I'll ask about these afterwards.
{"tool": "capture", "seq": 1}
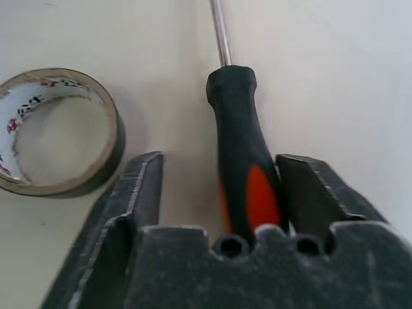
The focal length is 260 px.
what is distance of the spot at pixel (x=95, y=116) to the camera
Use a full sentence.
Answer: Measured from the camera, the spot at pixel (x=95, y=116) is 11.7 cm away.
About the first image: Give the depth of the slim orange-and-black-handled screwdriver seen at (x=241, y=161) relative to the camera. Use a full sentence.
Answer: Looking through the camera, the slim orange-and-black-handled screwdriver seen at (x=241, y=161) is about 9.5 cm away.
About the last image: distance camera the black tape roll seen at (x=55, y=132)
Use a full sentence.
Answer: In camera coordinates, the black tape roll seen at (x=55, y=132) has a depth of 11.4 cm.
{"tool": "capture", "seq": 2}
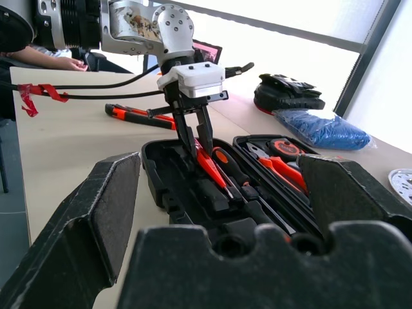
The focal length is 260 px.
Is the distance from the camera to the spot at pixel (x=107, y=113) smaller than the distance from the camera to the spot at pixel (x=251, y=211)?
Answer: No.
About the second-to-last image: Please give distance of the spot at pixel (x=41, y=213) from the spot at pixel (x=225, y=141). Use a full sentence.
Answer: The distance from the spot at pixel (x=41, y=213) to the spot at pixel (x=225, y=141) is 7.9 cm.
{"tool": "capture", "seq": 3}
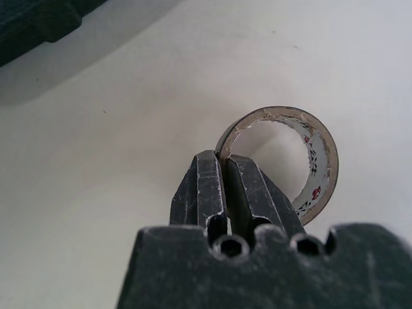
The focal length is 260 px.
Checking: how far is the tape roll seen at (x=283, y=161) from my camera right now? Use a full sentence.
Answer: The tape roll seen at (x=283, y=161) has a depth from the camera of 12.6 cm.
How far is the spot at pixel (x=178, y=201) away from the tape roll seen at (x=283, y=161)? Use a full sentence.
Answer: The direct distance between the spot at pixel (x=178, y=201) and the tape roll seen at (x=283, y=161) works out to 7.1 cm.
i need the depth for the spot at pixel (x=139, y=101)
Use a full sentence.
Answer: The distance from the camera to the spot at pixel (x=139, y=101) is 13.5 cm.
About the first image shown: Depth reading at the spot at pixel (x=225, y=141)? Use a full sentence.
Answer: The z-distance from the camera to the spot at pixel (x=225, y=141) is 10.0 cm.
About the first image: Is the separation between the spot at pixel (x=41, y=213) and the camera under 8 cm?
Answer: No.
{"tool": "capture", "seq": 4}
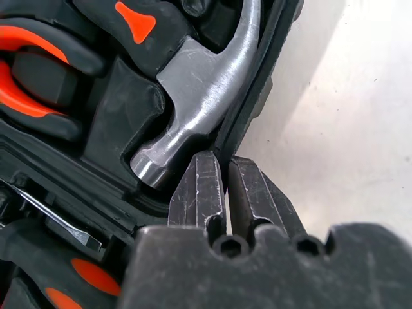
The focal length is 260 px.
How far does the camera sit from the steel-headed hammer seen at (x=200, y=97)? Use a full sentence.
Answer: The distance between the lens and the steel-headed hammer seen at (x=200, y=97) is 10.9 cm.
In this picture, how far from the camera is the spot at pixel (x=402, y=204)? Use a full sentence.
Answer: The camera sees the spot at pixel (x=402, y=204) at a depth of 11.9 cm.
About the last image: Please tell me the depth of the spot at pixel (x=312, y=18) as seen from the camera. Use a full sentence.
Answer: In camera coordinates, the spot at pixel (x=312, y=18) has a depth of 13.0 cm.
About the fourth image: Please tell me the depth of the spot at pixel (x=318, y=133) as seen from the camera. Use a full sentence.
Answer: The distance between the lens and the spot at pixel (x=318, y=133) is 12.8 cm.
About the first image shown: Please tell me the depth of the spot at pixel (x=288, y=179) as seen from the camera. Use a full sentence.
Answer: The estimated depth of the spot at pixel (x=288, y=179) from the camera is 9.4 cm.
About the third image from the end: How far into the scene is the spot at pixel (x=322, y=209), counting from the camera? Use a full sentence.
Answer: The distance between the lens and the spot at pixel (x=322, y=209) is 8.3 cm.
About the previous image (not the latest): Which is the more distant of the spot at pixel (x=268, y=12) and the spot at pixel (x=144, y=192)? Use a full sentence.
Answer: Measured from the camera, the farther of the spot at pixel (x=268, y=12) and the spot at pixel (x=144, y=192) is the spot at pixel (x=268, y=12).
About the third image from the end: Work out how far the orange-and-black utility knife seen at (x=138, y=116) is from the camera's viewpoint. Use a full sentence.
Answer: The orange-and-black utility knife seen at (x=138, y=116) lies at roughly 46.4 cm from the camera.
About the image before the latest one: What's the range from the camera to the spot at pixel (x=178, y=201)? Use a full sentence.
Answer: In camera coordinates, the spot at pixel (x=178, y=201) has a depth of 7.3 cm.
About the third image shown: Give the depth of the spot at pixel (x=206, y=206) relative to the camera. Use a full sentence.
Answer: The photo places the spot at pixel (x=206, y=206) at a depth of 6.5 cm.
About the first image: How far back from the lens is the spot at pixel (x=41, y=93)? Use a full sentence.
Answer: The camera's distance to the spot at pixel (x=41, y=93) comes out to 11.4 cm.
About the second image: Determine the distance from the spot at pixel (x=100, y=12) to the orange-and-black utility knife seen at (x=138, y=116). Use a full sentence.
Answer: The 3D distance between the spot at pixel (x=100, y=12) and the orange-and-black utility knife seen at (x=138, y=116) comes to 20.8 cm.
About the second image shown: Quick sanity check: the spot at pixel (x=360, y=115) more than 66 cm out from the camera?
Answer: Yes.
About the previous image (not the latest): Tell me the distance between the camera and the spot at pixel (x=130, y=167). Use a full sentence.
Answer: The z-distance from the camera to the spot at pixel (x=130, y=167) is 12.9 cm.
